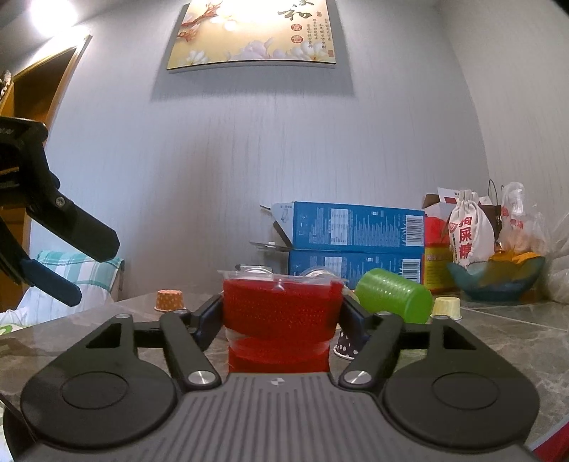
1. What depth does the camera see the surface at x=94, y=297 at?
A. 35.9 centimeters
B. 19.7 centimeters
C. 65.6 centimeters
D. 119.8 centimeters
C
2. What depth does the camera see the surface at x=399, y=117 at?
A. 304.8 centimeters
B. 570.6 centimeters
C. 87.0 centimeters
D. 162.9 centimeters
C
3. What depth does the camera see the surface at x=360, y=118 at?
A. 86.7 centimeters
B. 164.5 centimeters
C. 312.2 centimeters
A
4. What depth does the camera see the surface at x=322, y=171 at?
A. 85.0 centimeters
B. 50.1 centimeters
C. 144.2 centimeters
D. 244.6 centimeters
A
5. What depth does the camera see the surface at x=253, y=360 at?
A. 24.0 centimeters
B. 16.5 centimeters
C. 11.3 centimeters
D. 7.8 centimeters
C
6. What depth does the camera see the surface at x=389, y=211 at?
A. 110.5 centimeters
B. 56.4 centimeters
B
